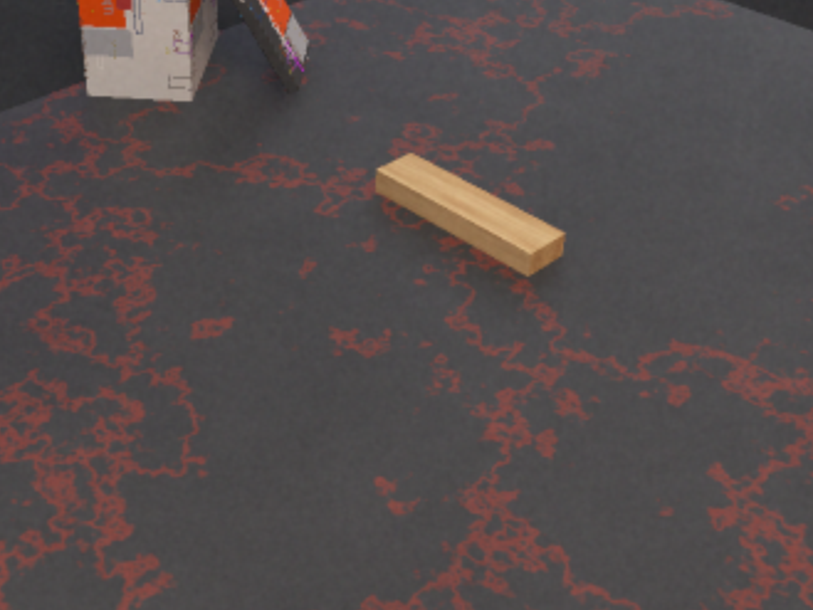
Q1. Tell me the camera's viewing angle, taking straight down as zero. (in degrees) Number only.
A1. 52

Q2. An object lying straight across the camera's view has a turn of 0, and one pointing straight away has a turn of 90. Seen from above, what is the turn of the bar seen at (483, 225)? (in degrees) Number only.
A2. 44

